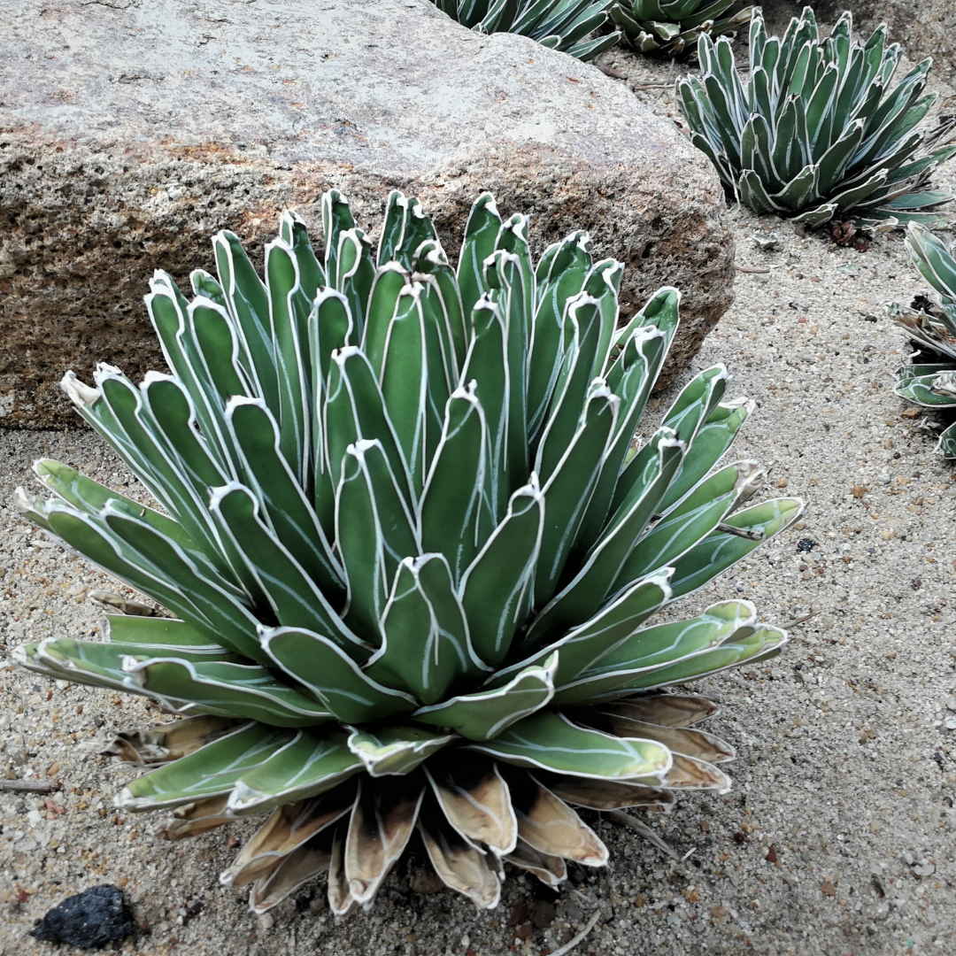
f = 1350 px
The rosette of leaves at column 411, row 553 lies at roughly 30.1 inches from the camera.
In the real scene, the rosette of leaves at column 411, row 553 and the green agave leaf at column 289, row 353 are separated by 6.7 inches, point to point.
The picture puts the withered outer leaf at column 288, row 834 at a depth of 30.3 inches.
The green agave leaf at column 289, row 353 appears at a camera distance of 33.5 inches.
